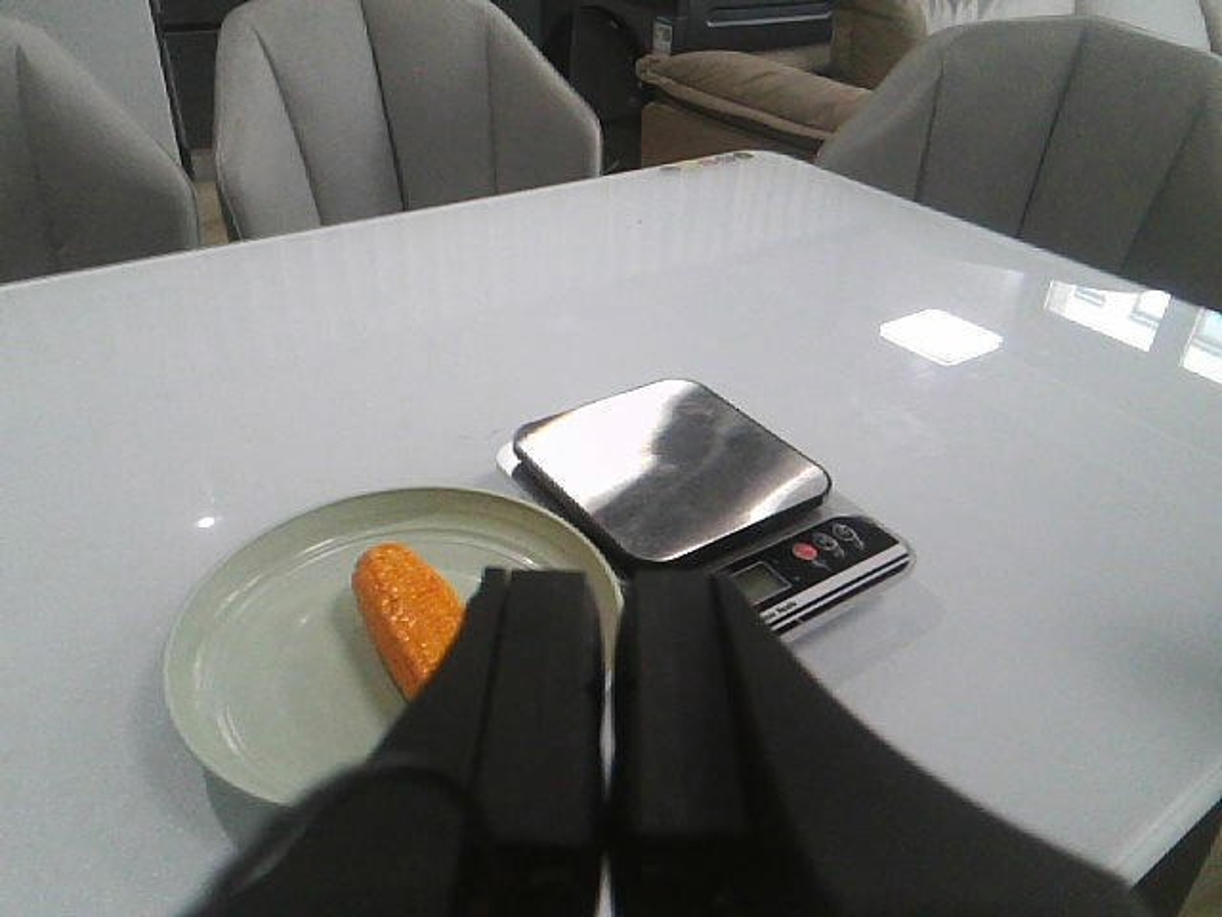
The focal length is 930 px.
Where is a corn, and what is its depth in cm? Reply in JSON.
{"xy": [409, 606], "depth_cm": 40.2}
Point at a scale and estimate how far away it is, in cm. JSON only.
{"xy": [659, 469], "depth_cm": 50.5}
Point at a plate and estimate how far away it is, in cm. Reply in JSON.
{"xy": [281, 696], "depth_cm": 40.1}
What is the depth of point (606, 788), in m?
0.078
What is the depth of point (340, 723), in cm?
39.2
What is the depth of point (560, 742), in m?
0.080
